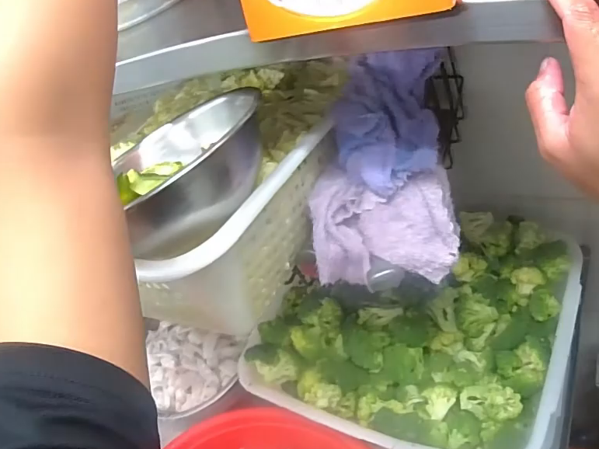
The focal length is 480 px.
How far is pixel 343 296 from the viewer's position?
26.03 inches

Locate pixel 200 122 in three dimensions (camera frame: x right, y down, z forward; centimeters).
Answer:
(-8.7, -8.9, 40.7)

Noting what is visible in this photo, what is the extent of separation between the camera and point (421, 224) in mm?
390

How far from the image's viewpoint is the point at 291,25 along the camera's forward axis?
257mm

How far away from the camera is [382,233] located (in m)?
0.398

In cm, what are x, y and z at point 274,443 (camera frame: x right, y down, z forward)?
(-4.6, 36.1, 73.1)

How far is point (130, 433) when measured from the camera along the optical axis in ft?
0.518

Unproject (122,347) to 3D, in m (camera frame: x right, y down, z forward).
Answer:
(-0.074, 0.051, 0.184)

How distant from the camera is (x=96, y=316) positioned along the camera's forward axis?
175 mm

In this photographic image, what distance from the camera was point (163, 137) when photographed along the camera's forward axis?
0.445 metres

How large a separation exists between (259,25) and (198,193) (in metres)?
0.129

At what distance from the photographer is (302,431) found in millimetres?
685

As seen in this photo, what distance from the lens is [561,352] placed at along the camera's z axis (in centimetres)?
48.2
